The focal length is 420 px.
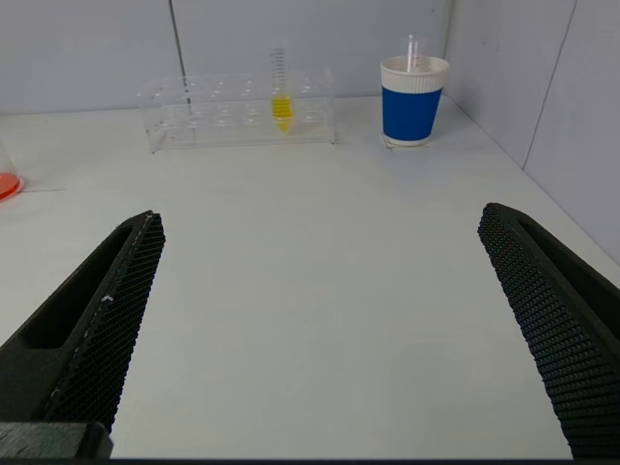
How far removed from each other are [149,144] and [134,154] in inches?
0.90

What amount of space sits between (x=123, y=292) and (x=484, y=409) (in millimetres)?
221

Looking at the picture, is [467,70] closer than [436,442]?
No

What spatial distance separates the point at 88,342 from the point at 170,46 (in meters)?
0.64

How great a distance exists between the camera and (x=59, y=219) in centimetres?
40.7

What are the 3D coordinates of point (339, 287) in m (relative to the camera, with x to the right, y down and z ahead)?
(0.022, 0.042, 0.322)

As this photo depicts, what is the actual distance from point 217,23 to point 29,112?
34.6cm

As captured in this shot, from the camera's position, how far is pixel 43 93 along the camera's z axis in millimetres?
646

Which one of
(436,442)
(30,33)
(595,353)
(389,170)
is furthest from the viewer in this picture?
(30,33)

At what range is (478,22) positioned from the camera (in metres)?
0.55

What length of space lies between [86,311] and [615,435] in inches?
3.99

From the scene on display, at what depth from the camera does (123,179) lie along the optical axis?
18.57 inches

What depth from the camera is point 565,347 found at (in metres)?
0.09

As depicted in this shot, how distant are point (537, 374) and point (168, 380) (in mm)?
225

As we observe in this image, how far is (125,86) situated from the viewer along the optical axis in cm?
65.0

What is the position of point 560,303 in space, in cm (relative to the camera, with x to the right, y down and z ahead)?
(5.1, 1.5, 8.8)

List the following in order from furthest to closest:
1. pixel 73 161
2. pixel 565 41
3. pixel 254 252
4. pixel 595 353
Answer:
1. pixel 73 161
2. pixel 565 41
3. pixel 254 252
4. pixel 595 353

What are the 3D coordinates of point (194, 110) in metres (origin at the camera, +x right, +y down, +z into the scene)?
(-0.147, -0.153, 0.525)

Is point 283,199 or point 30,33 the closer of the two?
point 283,199

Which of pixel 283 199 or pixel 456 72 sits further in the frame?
pixel 456 72

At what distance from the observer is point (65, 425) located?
6.0 cm

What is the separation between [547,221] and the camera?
15.45 inches

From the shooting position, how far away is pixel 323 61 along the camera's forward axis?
0.65 metres
